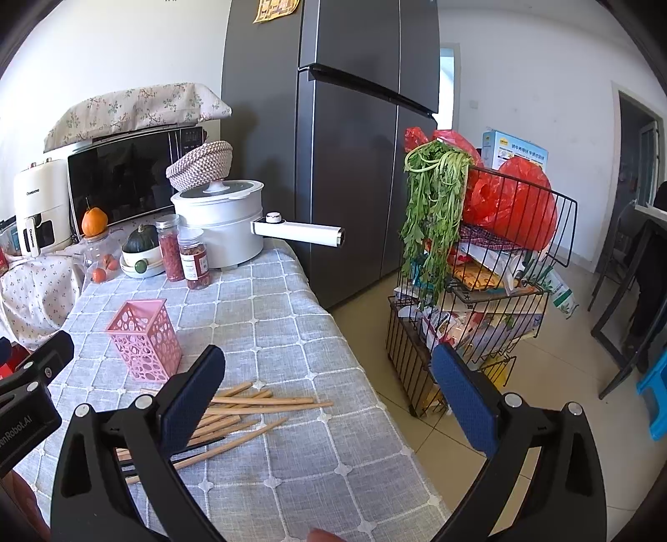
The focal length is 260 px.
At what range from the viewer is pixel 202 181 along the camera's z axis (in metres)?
0.506

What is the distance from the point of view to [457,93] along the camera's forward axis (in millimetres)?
1953

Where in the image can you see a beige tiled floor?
(554, 334)

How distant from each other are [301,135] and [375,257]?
0.577 m

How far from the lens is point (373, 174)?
2.677ft

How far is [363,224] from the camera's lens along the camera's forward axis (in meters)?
0.881

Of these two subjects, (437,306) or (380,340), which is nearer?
(437,306)

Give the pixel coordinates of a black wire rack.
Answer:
(479,300)

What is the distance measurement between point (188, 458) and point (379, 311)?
0.855m

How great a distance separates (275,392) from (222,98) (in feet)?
3.720

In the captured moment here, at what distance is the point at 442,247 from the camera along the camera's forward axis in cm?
33.7

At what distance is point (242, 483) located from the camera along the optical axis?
7.18 inches

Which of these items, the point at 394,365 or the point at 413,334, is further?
the point at 394,365

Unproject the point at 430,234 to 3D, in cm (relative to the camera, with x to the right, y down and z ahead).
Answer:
(15.1, -6.2, 36.0)

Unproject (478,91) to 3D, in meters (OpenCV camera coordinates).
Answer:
(1.546, -1.909, 1.793)

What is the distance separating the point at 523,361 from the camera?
2.262ft

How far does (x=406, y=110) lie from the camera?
0.824 metres

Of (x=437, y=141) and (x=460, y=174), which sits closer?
(x=460, y=174)

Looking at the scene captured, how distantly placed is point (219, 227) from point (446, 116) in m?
2.599
